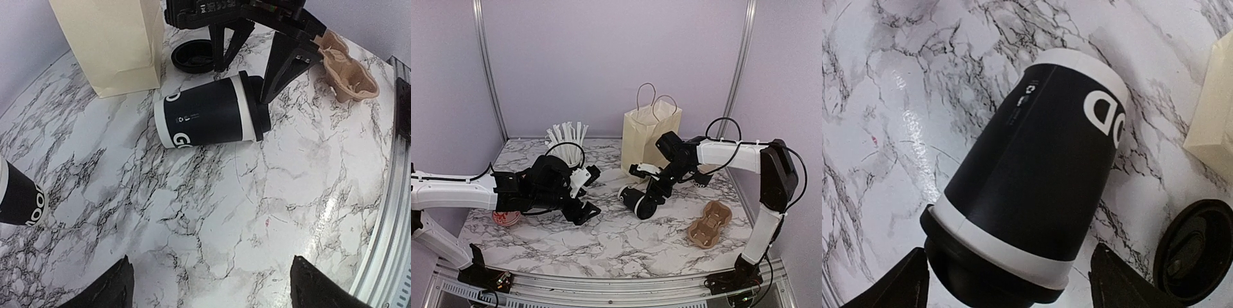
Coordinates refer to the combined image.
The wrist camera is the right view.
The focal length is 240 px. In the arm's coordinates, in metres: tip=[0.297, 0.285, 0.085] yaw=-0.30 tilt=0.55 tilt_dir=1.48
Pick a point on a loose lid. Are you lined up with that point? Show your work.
Loose lid: at (1195, 249)
Going straight down, the gripper lands at: (1010, 261)
Gap right in the picture ≈ 0.146 m
Gap up in the picture ≈ -0.036 m, ignoring height (the point only appears above the landing spot because of the viewpoint)
Picture right, in the arm's axes = (cos(yaw), sin(yaw)) = (cos(-0.30), sin(-0.30)) = (0.955, -0.296)
Picture up, in the arm's axes = (-sin(yaw), cos(yaw)) = (0.296, 0.955)
Move = gap right * picture right + gap up * picture up = 0.146 * (0.955, -0.296) + (-0.036) * (0.296, 0.955) = (0.129, -0.078) m
Target = tip + move = (0.297, 0.285) + (0.129, -0.078) = (0.426, 0.207) m
Length of the move = sqrt(0.129^2 + (-0.078)^2) = 0.151 m
Lined up (within 0.02 m)? 0.151 >= 0.02, so no
